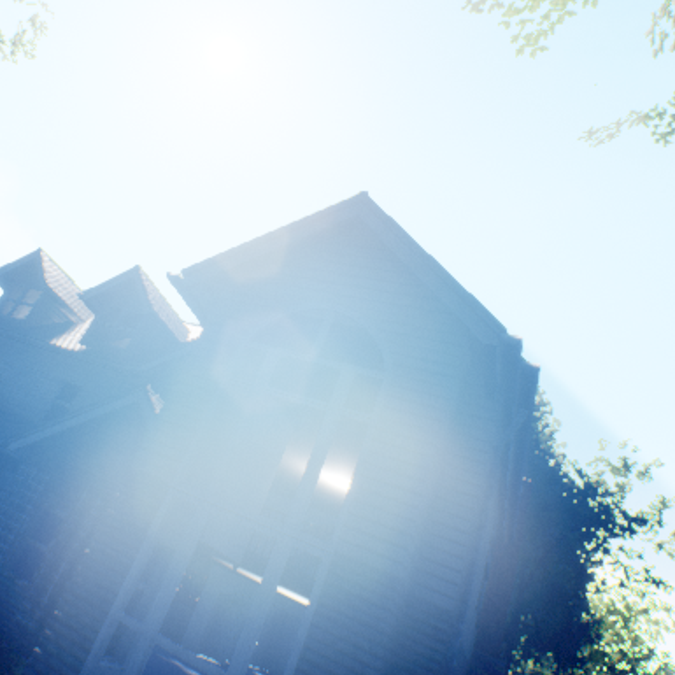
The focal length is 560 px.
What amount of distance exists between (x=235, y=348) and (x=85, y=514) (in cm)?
617

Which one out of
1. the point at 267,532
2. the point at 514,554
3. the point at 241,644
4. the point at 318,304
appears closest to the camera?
the point at 241,644

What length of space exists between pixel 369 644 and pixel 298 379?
231 inches

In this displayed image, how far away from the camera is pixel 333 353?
33.0 feet

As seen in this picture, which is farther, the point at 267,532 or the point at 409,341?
the point at 409,341

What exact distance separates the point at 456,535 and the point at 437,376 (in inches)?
84.7

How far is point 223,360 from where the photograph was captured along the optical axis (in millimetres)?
8940

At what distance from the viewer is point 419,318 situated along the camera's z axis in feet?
28.3

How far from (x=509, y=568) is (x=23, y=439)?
1325 centimetres

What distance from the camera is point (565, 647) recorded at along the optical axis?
67.8 meters

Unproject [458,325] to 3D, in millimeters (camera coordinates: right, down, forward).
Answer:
(1689, -205, 8455)

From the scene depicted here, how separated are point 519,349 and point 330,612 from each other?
3.95m

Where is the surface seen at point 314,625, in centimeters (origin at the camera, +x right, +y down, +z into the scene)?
(-31, 331, 680)

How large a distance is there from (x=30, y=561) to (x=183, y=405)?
6.82m

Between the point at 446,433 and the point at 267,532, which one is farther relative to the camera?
the point at 446,433

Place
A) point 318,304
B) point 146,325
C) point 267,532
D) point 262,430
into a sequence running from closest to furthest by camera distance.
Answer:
point 267,532, point 318,304, point 262,430, point 146,325

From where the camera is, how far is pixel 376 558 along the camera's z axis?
7.06m

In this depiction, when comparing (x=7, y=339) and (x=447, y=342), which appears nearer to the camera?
(x=447, y=342)

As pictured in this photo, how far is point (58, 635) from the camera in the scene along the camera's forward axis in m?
7.22

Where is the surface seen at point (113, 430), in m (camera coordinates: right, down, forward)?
(-5.38, 2.22, 12.97)

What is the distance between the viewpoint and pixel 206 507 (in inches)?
305

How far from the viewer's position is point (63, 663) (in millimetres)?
7039

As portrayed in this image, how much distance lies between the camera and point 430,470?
763cm
